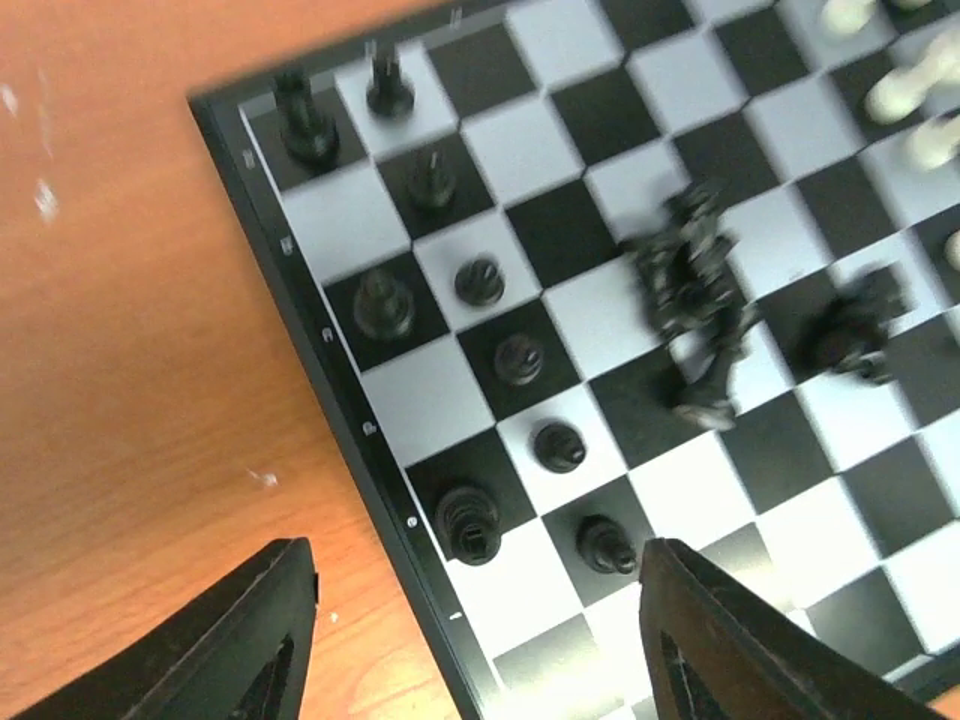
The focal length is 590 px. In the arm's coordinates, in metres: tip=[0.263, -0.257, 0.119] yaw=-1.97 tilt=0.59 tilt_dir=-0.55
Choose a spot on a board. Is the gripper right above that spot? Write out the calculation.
Board: pixel (572, 113)
Spot straight below the gripper: (459, 531)
Error right in the image ≈ 0.041 m
Error up in the image ≈ 0.132 m
Image right, in the arm's axes = (cos(yaw), sin(yaw)) = (cos(-1.97), sin(-1.97)) = (-0.389, -0.921)
Image up, in the arm's axes = (-sin(yaw), cos(yaw)) = (0.921, -0.389)
Move = error right × image right + error up × image up = 0.041 × (-0.389, -0.921) + 0.132 × (0.921, -0.389) = (0.106, -0.089) m
New position = tip + move = (0.263, -0.257) + (0.106, -0.089) = (0.369, -0.346) m
Distance to move = √(0.106² + (-0.089)²) = 0.138 m
Lined up (within 0.02 m)? 0.138 ≥ 0.02, so no
